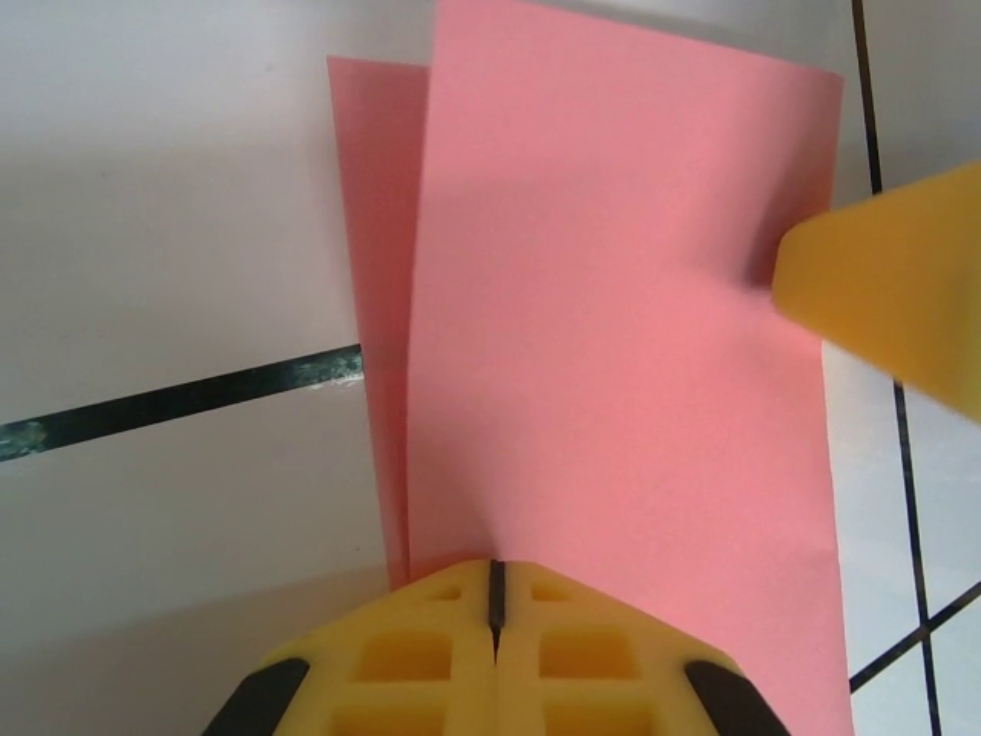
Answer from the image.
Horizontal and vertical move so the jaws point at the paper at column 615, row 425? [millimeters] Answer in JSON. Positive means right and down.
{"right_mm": 20, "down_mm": -18}

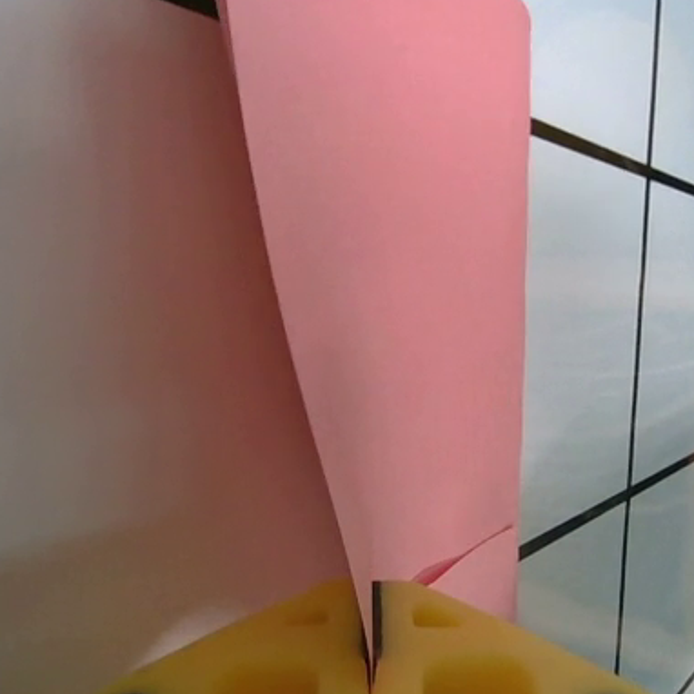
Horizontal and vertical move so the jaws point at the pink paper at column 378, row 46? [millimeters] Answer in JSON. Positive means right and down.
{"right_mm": 1, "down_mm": -65}

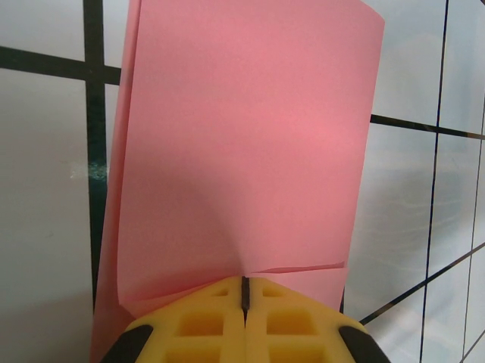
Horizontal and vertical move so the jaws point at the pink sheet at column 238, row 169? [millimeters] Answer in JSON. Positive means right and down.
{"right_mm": -2, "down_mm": -35}

